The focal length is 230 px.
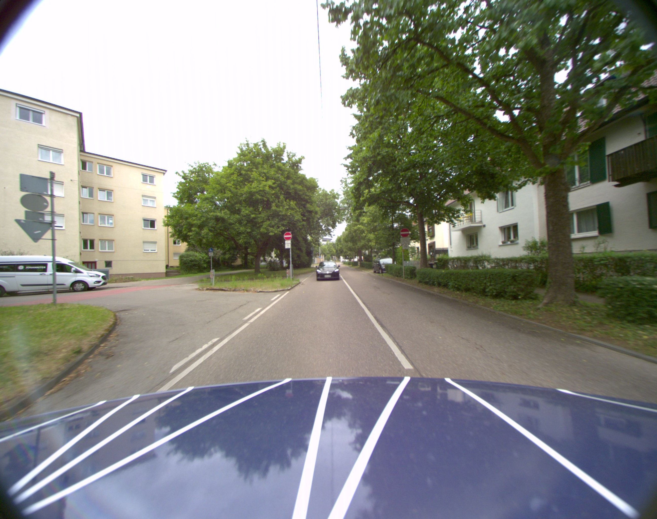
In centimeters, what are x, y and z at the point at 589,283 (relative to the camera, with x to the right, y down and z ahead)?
(924, 77, 821)

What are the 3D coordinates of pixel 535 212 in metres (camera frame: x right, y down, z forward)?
(11.85, -2.87, 13.28)

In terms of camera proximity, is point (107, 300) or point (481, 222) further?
point (481, 222)

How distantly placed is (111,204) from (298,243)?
22.4 metres

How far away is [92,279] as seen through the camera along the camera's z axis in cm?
1481

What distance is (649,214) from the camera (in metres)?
8.60

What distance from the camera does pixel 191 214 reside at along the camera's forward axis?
17338 mm

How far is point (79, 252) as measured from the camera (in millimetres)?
21049

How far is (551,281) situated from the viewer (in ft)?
17.7

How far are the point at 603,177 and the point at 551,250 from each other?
8.92m

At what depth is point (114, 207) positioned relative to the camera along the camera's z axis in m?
26.9

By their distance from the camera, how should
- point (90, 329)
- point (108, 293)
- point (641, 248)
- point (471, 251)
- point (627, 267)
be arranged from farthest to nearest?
point (471, 251) > point (108, 293) > point (641, 248) > point (627, 267) > point (90, 329)

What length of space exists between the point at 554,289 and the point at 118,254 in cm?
3697

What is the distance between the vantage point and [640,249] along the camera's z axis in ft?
29.3

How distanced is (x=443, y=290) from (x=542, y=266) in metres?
4.39

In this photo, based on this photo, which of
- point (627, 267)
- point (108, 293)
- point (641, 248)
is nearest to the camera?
point (627, 267)

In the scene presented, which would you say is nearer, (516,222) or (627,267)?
(627,267)

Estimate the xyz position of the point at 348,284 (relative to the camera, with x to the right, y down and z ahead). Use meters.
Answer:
(1.23, 1.45, 15.20)

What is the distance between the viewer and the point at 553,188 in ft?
17.4

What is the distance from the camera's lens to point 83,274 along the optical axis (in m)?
14.5

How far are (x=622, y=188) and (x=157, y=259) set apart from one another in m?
39.2

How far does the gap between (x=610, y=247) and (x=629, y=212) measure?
4.89 ft

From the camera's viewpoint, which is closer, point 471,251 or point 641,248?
point 641,248
